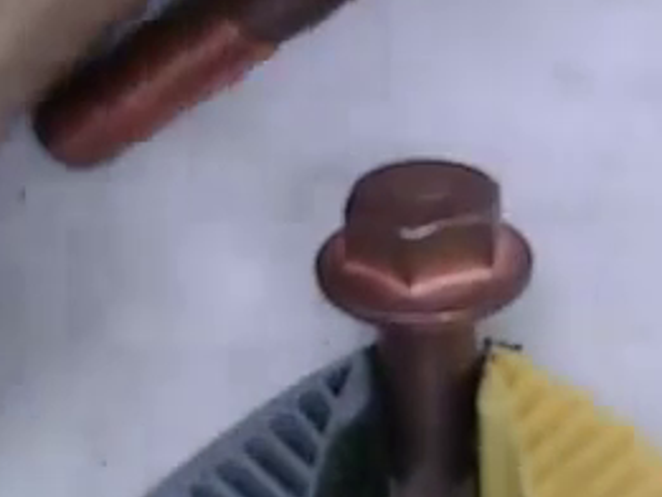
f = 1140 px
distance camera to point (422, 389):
119 millimetres
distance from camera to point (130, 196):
145 millimetres
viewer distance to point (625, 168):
130 millimetres
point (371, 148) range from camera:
136 millimetres
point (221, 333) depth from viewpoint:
150 millimetres
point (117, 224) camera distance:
147 millimetres
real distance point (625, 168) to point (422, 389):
36 millimetres
